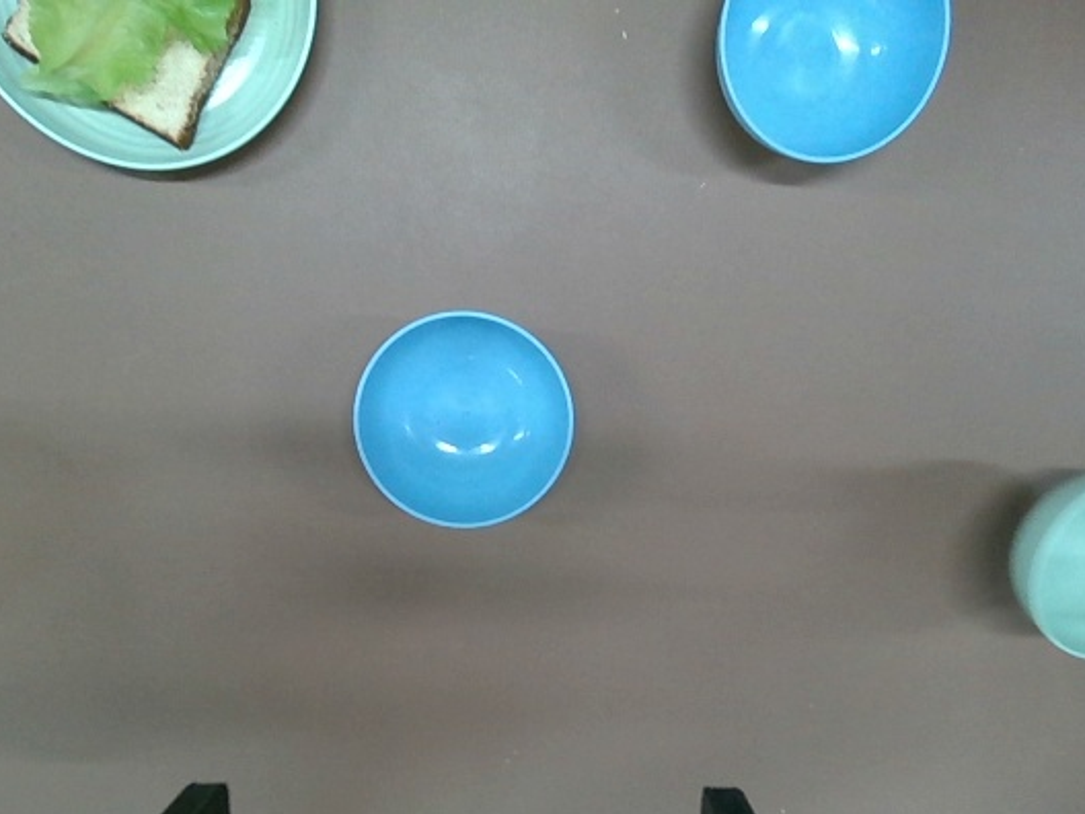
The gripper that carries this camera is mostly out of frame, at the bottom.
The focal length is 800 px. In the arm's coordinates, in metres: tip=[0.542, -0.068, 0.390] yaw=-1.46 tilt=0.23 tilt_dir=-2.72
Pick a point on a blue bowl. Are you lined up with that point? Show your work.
Blue bowl: at (461, 401)
Spot straight below the gripper: (461, 422)
Gap right in the image ≈ 0.000 m
Gap up in the image ≈ 0.013 m
Image right, in the arm's axes = (cos(yaw), sin(yaw)) = (cos(-1.46), sin(-1.46)) = (0.111, -0.994)
Image up, in the arm's axes = (-sin(yaw), cos(yaw)) = (0.994, 0.111)
Move = gap right * image right + gap up * image up = 0.000 * (0.111, -0.994) + 0.013 * (0.994, 0.111) = (0.013, 0.001) m
New position = tip + move = (0.542, -0.068) + (0.013, 0.001) = (0.555, -0.067) m
Distance to move = sqrt(0.013^2 + 0.001^2) = 0.013 m
Lined up (within 0.02 m)? 0.013 < 0.02, so yes
